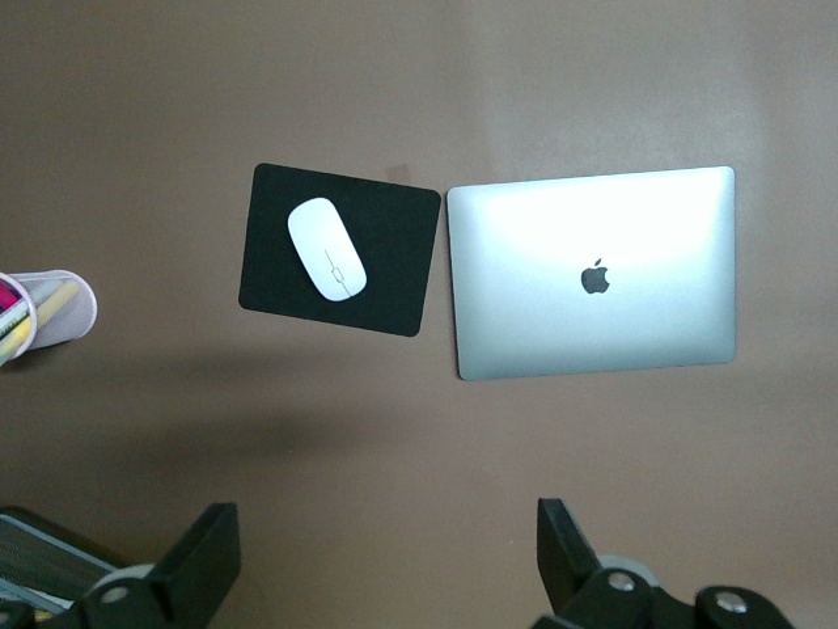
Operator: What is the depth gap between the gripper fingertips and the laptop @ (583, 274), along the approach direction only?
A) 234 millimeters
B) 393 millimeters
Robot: B
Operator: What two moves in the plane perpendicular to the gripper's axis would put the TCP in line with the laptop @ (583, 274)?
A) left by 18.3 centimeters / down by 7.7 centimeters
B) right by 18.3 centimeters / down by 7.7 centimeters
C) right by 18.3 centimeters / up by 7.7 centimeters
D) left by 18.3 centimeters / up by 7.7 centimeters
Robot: C
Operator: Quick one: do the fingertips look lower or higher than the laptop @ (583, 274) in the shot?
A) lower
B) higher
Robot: A
